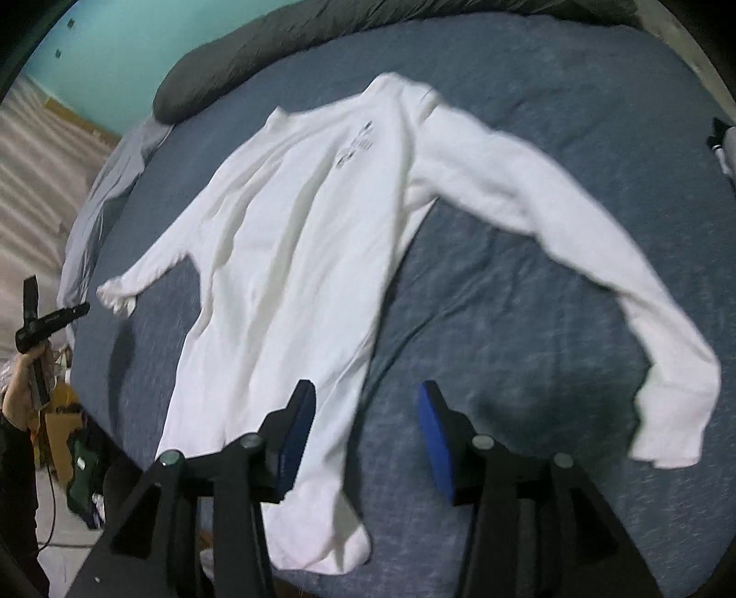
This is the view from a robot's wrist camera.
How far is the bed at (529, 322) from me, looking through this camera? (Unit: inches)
8.1
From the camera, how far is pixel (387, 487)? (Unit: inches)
7.6
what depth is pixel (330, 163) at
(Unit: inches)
12.7
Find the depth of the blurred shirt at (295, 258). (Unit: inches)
11.6
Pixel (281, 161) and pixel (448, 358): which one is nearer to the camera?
pixel (448, 358)
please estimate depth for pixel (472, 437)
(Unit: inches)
3.1
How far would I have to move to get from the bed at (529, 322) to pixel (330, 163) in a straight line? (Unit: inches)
11.4
